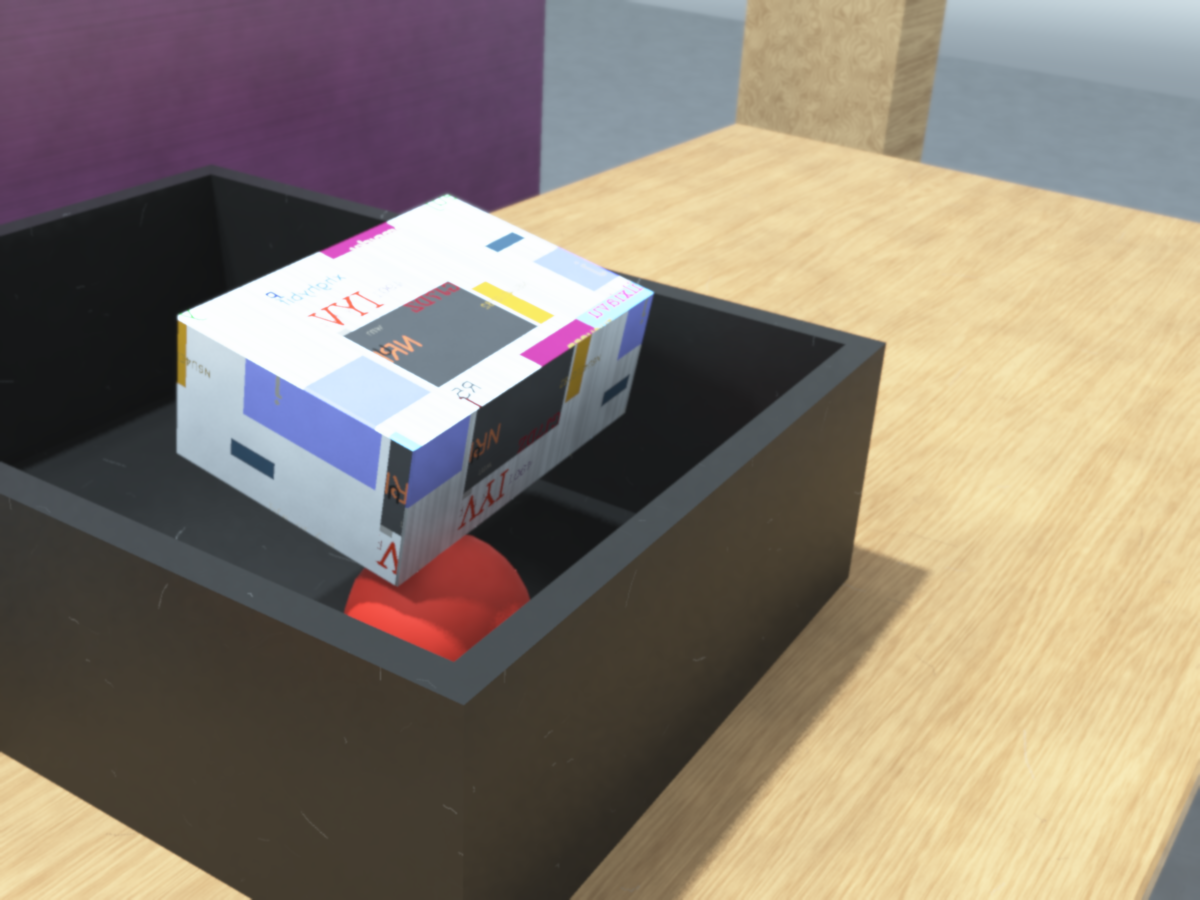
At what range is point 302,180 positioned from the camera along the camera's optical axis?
1.256 metres

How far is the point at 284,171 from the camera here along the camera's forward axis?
4.049ft

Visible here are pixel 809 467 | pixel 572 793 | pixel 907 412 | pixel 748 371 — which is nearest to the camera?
pixel 572 793

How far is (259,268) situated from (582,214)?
396 mm

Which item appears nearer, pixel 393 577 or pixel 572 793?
pixel 572 793

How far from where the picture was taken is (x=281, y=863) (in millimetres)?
428

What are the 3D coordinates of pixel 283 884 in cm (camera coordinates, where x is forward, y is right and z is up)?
(43.2, -10.1, -13.8)

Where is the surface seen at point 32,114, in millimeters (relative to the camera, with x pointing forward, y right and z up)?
(1009, -421, 249)

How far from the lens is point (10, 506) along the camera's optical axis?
0.434m

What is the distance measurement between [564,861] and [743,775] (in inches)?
3.85

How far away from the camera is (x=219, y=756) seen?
0.424 metres

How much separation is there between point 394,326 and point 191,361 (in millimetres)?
74

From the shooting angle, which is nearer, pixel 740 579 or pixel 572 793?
pixel 572 793

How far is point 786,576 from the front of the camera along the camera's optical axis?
555mm

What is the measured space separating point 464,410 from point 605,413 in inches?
4.73

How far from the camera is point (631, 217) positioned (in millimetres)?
1095

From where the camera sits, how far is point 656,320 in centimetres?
62.4
